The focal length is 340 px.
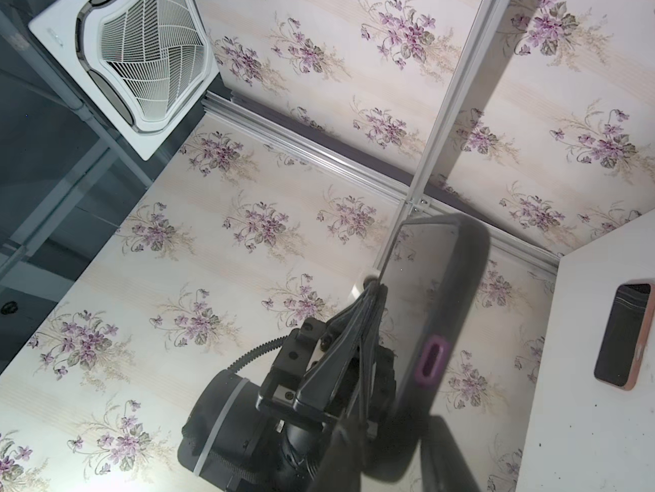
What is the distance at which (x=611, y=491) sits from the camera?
0.38m

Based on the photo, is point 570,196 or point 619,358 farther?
point 570,196

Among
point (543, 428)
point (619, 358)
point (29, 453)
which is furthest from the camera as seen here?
point (29, 453)

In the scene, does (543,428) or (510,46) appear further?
(543,428)

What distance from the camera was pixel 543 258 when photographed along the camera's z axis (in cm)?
74.5

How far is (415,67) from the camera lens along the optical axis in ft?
1.94

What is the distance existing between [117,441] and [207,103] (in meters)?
0.70

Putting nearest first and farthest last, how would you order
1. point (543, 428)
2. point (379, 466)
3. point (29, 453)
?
point (379, 466) < point (543, 428) < point (29, 453)

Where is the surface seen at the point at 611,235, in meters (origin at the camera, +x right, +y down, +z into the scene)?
(0.539, -0.018, 0.562)

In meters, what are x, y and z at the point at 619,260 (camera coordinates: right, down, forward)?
(0.510, 0.024, 0.516)

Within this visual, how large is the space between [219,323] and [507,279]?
65.7 cm

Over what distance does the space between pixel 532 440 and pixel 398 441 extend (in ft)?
2.22

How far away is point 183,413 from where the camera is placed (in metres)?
0.70

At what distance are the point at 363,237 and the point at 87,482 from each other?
64.4 centimetres

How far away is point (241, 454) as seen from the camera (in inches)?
11.34

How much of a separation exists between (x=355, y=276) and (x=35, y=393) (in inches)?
24.05

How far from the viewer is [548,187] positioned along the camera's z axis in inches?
24.28

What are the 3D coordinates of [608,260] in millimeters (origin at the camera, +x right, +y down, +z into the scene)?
(517, 25, 545)

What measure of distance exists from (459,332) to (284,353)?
0.661ft

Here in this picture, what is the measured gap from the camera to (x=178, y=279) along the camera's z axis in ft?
2.59

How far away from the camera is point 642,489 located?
34.3 cm

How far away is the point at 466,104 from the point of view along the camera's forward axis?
596mm

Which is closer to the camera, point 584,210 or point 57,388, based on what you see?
point 584,210
